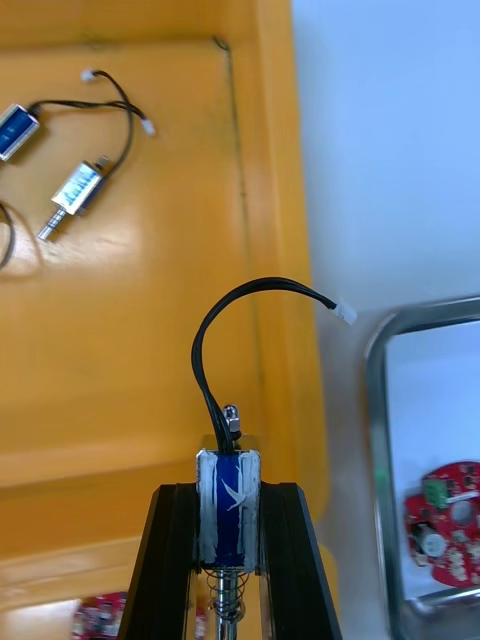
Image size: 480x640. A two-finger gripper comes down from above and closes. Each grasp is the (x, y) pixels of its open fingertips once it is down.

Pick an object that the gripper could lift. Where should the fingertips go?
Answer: [[52, 179], [101, 220]]

